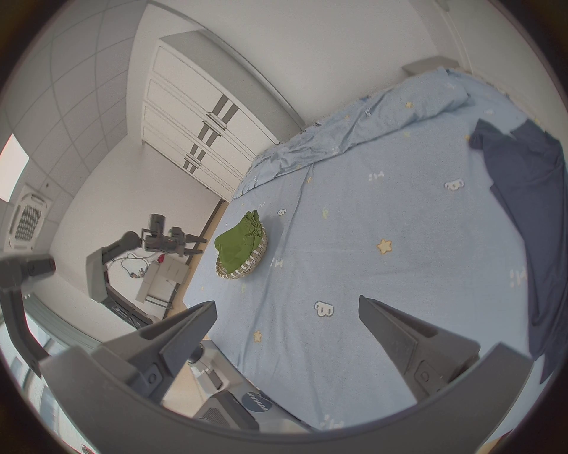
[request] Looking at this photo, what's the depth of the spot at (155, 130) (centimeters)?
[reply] The depth is 142.0 centimeters.
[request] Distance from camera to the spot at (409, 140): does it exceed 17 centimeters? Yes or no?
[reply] yes
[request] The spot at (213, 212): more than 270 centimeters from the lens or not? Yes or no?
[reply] yes
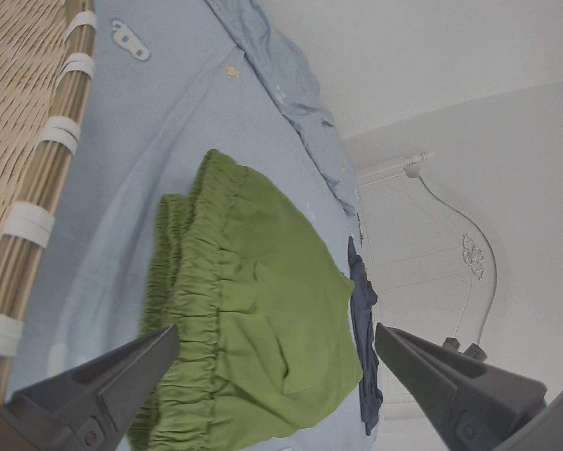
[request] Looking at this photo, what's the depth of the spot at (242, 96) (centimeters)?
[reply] The depth is 30.6 centimeters.
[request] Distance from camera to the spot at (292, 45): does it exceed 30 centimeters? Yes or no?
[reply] yes
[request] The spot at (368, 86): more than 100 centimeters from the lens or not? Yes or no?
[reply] yes
